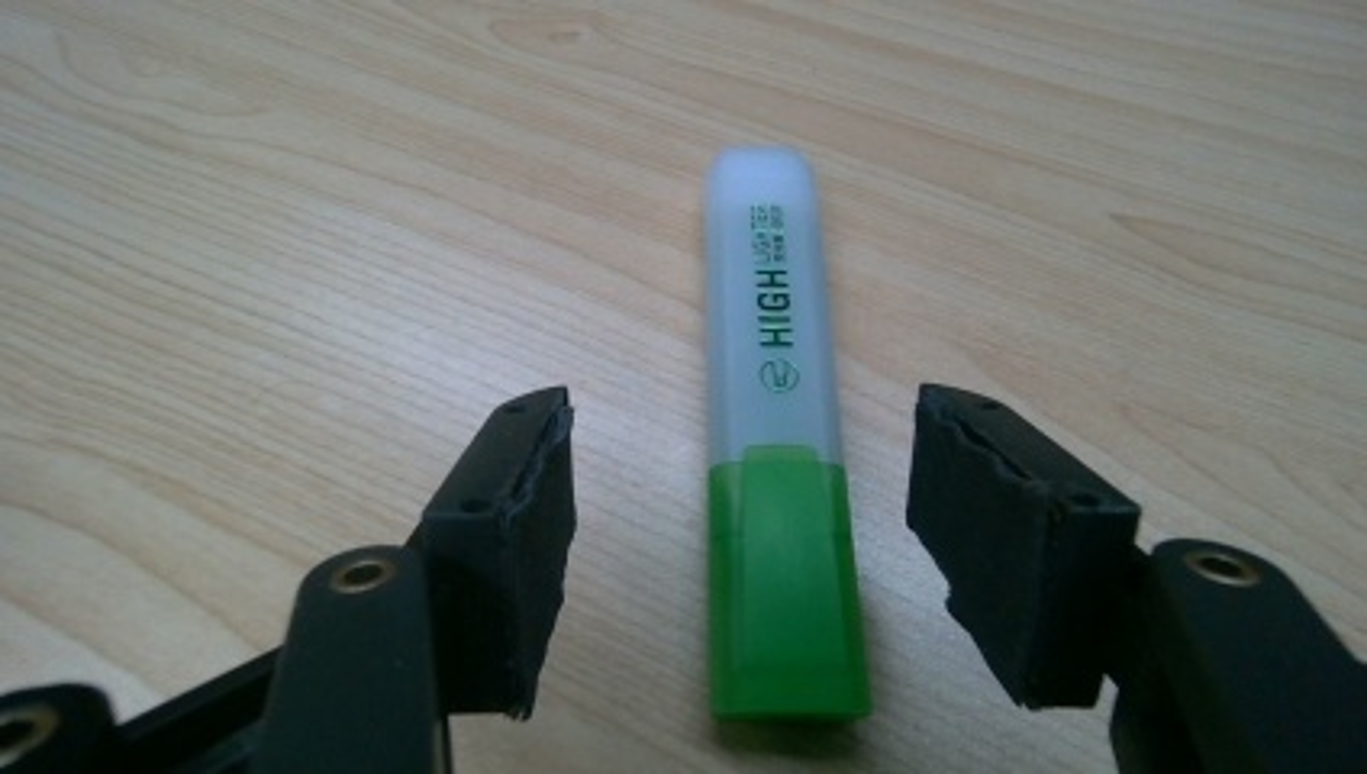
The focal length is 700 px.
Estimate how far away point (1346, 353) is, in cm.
15.1
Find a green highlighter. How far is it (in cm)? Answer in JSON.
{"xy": [791, 669], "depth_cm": 10.4}
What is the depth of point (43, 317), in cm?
15.3
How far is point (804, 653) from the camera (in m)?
0.105
